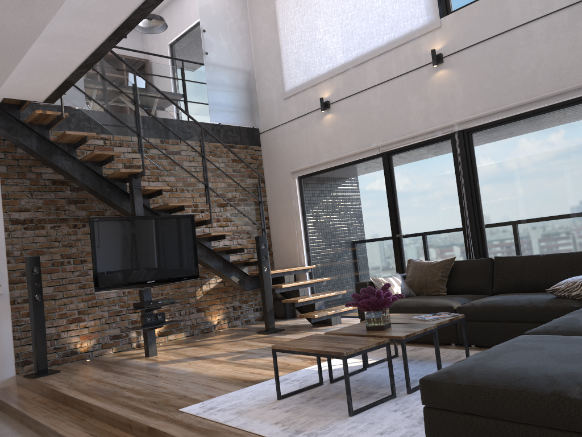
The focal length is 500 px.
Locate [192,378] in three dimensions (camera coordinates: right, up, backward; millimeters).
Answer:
(-816, -1259, -4168)

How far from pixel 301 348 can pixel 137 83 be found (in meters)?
4.99

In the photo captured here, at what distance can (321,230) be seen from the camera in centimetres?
709

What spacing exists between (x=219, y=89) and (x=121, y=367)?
13.9ft

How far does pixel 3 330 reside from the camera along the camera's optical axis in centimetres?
526

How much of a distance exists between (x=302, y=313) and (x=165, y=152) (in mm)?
2692

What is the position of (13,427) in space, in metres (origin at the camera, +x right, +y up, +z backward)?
(-2.23, -1.62, -4.05)

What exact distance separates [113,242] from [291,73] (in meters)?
3.67

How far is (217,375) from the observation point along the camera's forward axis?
4.19m

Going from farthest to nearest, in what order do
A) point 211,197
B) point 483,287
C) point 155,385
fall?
point 211,197
point 483,287
point 155,385

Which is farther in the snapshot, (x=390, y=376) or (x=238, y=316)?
(x=238, y=316)

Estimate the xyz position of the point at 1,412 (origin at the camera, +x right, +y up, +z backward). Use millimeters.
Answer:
(-2620, -1689, -4569)

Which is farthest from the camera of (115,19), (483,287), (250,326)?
(250,326)

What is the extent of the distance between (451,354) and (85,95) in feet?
14.0

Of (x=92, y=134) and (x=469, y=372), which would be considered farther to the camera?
(x=92, y=134)

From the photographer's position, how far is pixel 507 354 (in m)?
2.23

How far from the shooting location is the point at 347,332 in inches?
136

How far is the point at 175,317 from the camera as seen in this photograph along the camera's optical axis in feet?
21.6

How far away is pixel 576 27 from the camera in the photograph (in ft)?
14.9

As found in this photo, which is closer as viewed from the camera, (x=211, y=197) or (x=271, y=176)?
(x=211, y=197)

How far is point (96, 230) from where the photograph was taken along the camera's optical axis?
506cm

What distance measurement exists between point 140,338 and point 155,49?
648cm

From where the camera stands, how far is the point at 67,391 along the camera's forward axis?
13.8ft
